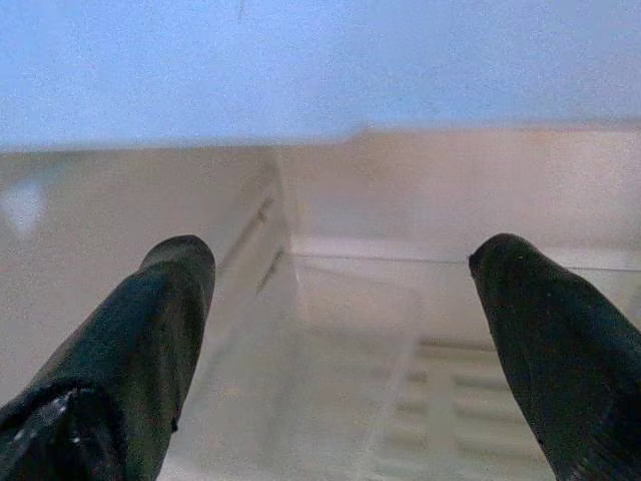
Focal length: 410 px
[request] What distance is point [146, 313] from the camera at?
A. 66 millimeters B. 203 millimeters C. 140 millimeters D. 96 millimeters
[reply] A.
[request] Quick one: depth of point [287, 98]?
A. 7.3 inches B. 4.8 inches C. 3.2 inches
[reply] C.
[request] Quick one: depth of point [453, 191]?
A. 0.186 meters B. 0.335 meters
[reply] B.
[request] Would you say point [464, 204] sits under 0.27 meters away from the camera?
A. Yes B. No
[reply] B.
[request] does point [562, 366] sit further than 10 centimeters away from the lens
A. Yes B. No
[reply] B.
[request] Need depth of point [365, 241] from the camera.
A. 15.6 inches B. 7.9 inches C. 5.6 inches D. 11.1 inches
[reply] A.
